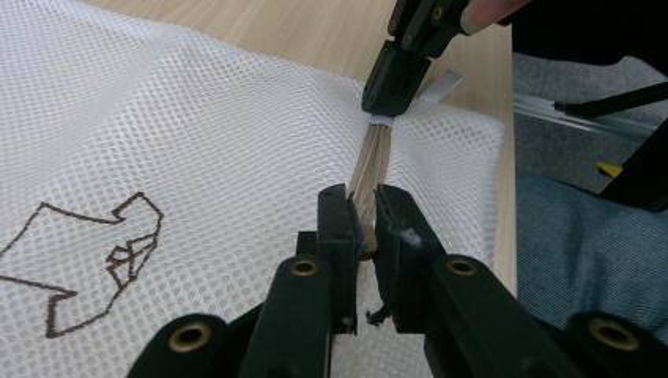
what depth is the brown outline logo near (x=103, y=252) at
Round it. around 15cm
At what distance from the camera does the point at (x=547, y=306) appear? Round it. around 23cm
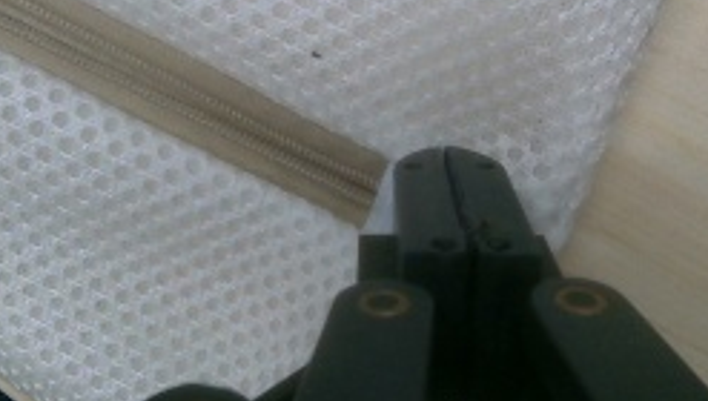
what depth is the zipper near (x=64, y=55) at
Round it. around 14cm
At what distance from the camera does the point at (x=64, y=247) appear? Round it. around 14cm
